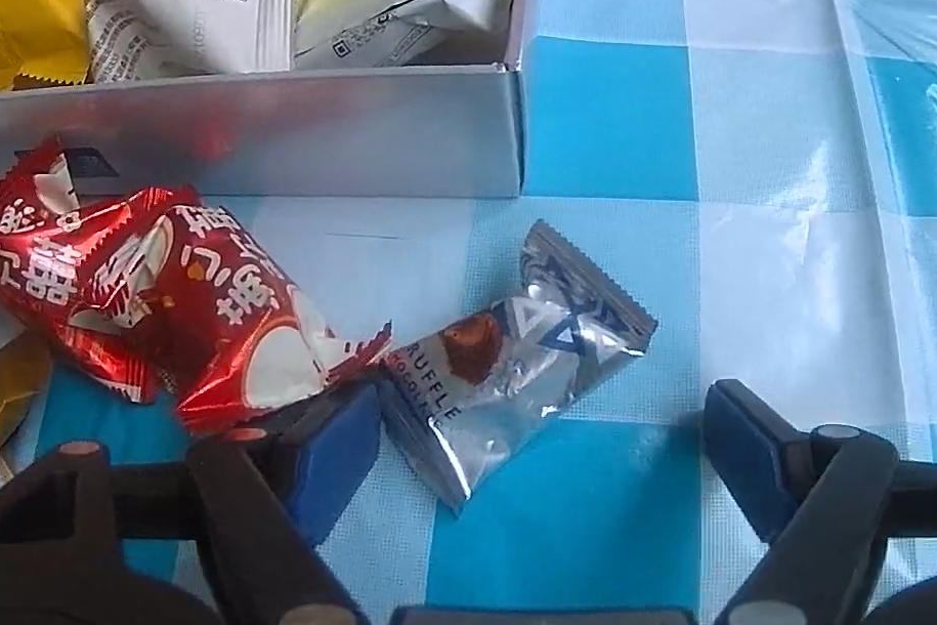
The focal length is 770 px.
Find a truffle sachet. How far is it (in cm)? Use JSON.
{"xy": [516, 366], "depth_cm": 13.9}
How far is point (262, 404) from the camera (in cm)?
13.8
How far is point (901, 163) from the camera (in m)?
0.193
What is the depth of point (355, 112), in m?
0.161
